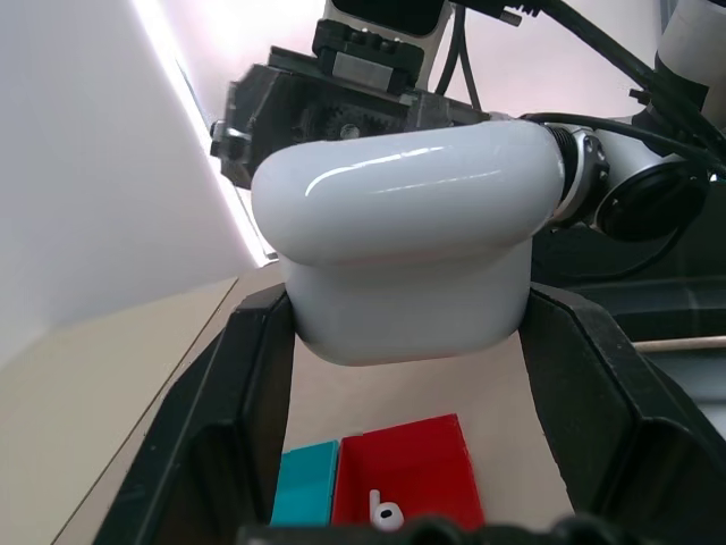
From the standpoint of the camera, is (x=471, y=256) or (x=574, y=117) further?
(x=574, y=117)

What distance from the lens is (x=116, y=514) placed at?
5.4 cm

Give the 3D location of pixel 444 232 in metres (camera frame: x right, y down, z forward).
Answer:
(0.013, -0.007, 0.071)

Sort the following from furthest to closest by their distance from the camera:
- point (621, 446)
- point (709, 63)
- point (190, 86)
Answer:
point (190, 86) > point (709, 63) > point (621, 446)

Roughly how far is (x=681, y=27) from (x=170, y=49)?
0.98 meters

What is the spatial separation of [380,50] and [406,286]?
0.10 metres

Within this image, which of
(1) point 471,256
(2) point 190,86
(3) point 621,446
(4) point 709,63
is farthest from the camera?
(2) point 190,86

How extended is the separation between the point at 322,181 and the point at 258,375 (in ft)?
0.10

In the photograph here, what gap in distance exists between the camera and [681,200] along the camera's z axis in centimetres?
26.8

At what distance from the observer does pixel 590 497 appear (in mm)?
68

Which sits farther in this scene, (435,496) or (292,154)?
(435,496)

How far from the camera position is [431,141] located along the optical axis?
7.2cm

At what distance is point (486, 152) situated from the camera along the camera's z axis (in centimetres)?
7.0

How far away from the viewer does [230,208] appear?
3.459 feet

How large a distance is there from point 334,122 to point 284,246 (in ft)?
0.29

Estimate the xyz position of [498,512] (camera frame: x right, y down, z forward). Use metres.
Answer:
(0.067, 0.118, 0.219)

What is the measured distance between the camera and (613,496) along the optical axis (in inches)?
2.57

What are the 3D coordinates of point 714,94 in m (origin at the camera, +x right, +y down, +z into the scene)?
(0.194, -0.100, 0.244)

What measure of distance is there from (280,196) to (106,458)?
41.2cm

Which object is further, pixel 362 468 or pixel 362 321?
pixel 362 468

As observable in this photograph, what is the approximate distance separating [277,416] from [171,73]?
1041 millimetres

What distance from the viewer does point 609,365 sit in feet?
0.21

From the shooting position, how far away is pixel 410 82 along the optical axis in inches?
5.90
